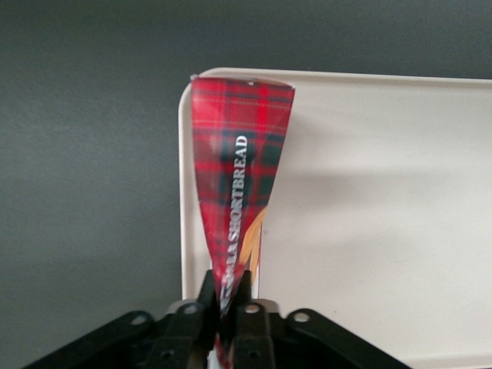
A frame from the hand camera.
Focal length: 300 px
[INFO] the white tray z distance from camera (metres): 0.26
